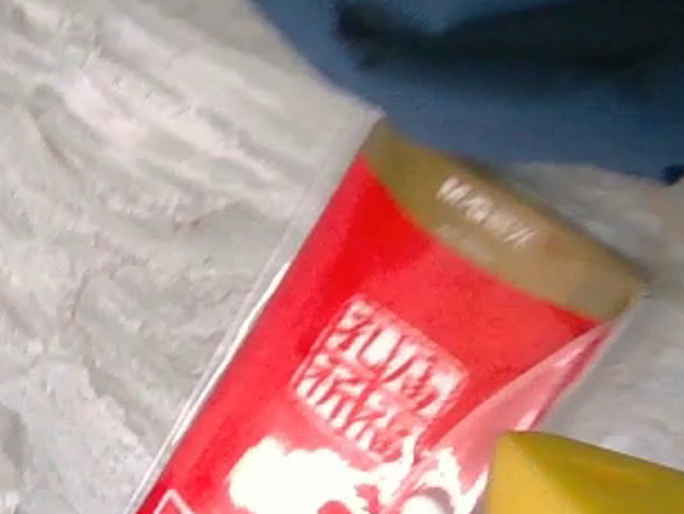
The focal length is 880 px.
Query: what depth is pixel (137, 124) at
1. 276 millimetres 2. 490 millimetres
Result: 1
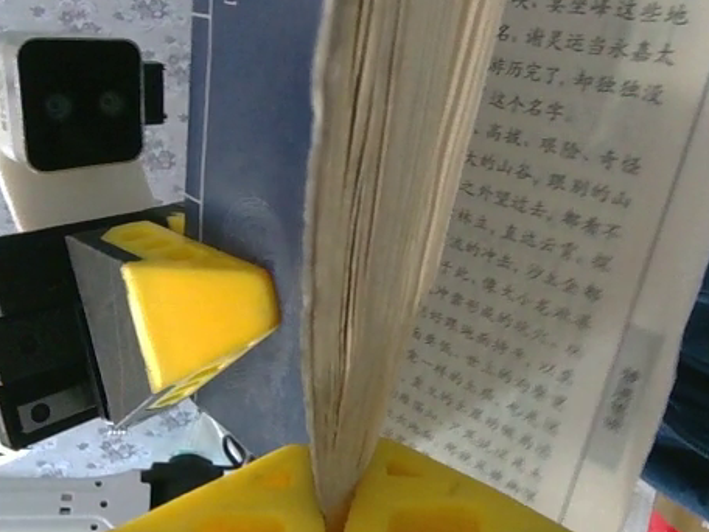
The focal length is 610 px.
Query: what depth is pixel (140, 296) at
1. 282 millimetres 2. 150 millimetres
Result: 2
